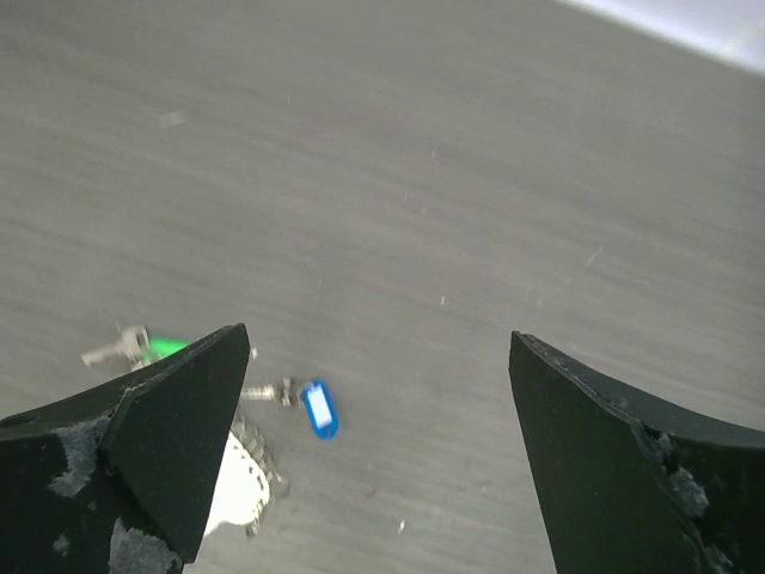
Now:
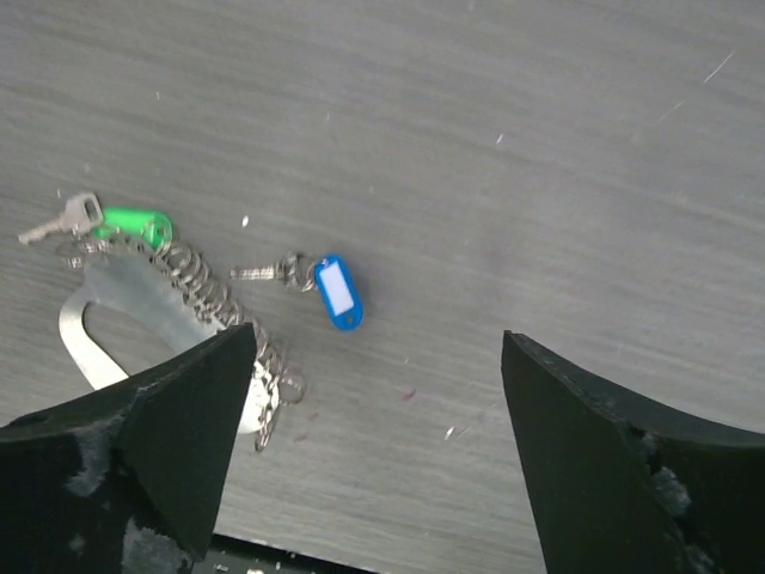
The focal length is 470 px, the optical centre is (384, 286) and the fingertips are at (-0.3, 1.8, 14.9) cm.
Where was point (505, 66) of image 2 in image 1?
[446, 250]
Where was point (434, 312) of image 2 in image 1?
[391, 427]
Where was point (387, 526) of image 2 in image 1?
out of view
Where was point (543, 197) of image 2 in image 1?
[473, 343]
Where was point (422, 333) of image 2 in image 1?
[382, 443]
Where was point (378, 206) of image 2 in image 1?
[352, 345]
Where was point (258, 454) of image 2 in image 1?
[248, 541]
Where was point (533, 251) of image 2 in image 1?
[467, 382]
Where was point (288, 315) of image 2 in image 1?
[281, 425]
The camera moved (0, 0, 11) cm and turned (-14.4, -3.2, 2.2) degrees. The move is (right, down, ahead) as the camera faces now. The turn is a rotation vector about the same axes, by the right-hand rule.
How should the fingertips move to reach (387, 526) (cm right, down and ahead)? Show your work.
Match in image 1: out of view, so can't triangulate
Estimated depth ≈ 29.1 cm
Right of the camera = (x - centre x) × depth / focal length = (387 - 384) × 29.1 / 470 = 0.2 cm
Down from the camera = (y - centre y) × depth / focal length = (526 - 286) × 29.1 / 470 = 14.9 cm
Offset = (right, down, depth) - fingertips = (0.2, 14.9, 29.1) - (-0.3, 1.8, 14.9) = (0.5, 13.1, 14.2) cm
Would the fingertips close on that exact spot? no
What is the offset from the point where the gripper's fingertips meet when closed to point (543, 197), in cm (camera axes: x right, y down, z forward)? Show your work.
Match in image 1: (473, 343)
Lens distortion: small
Without the rotation = (473, 343) rotated by (14.4, 3.2, -2.2) degrees = (501, 220)
Disparity in x = 501 - 543 = -42 px
Pixels from centre = 501 - 384 = 117 px
Depth = (focal length × move right - pixels from centre × move ahead) / disparity = (470 × 0 - 117 × 11) / (-42) = (0 - 1287) / (-42) = -1287 / (-42) = 30.6 cm
Right of the camera = (x - centre x) × depth / focal length = (543 - 384) × 30.6 / 470 = 10.4 cm
Down from the camera = (y - centre y) × depth / focal length = (197 - 286) × 30.6 / 470 = -5.8 cm
Offset = (right, down, depth) - fingertips = (10.4, -5.8, 30.6) - (-0.3, 1.8, 14.9) = (10.7, -7.6, 15.7) cm
Would the fingertips close on that exact spot? no
